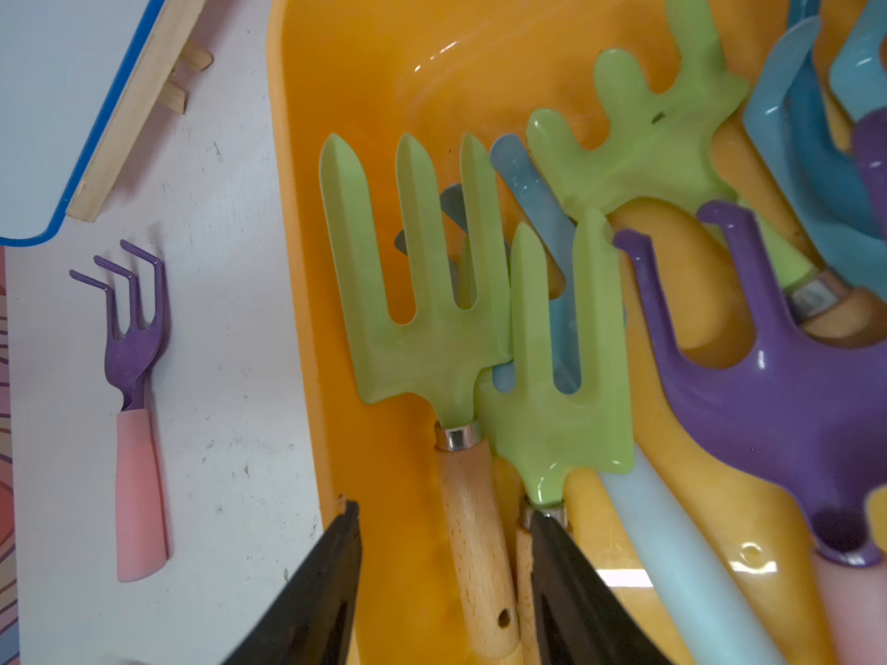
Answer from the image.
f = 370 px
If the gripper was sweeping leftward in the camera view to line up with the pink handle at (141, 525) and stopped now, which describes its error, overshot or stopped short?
stopped short
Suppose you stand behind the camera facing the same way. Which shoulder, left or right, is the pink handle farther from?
right
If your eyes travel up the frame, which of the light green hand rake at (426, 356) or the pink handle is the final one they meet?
the light green hand rake
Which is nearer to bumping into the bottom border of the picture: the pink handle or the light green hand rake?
the pink handle
